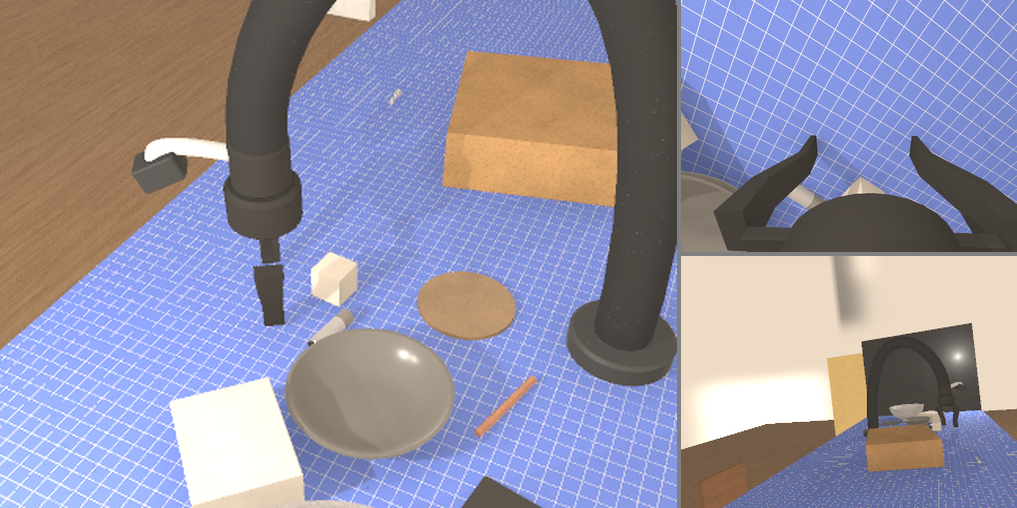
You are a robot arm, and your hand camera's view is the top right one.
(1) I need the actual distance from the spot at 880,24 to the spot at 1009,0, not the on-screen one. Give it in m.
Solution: Going straight from the spot at 880,24 to the spot at 1009,0 covers 0.09 metres.
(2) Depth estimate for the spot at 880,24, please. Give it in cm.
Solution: Looking through the camera, the spot at 880,24 is about 13 centimetres away.
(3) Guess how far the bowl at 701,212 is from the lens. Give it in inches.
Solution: The bowl at 701,212 lies at roughly 7 inches from the camera.
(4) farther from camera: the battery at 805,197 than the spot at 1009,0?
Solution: Yes.
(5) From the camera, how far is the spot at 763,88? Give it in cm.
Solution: The estimated depth of the spot at 763,88 from the camera is 14 centimetres.
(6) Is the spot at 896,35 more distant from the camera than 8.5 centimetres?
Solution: Yes.
